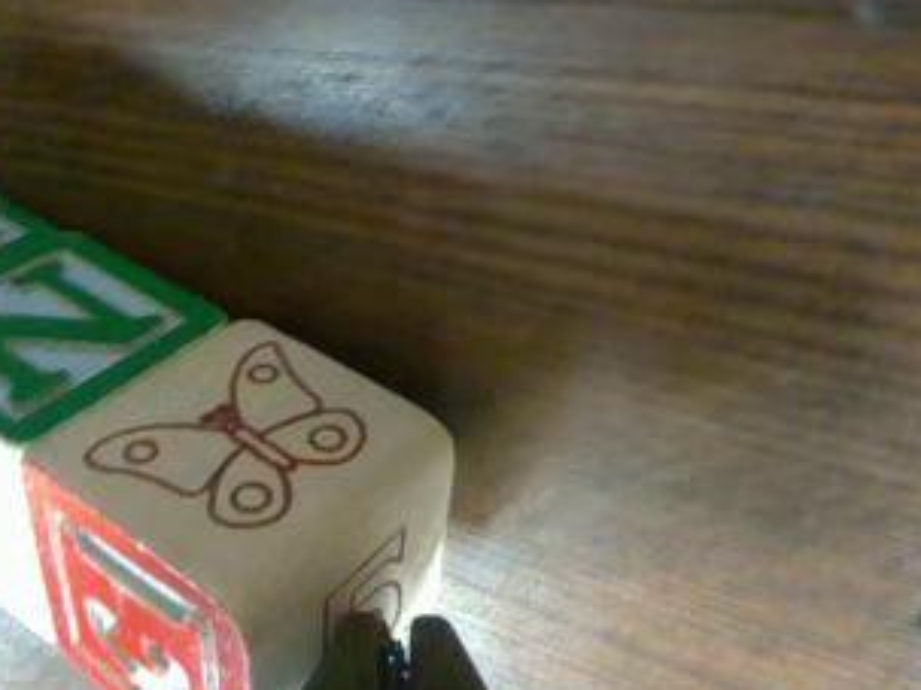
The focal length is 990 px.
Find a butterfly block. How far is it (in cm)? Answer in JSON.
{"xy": [238, 496], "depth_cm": 8.9}
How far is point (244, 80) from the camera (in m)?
0.101
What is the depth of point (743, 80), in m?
0.074
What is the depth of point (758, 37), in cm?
7.2
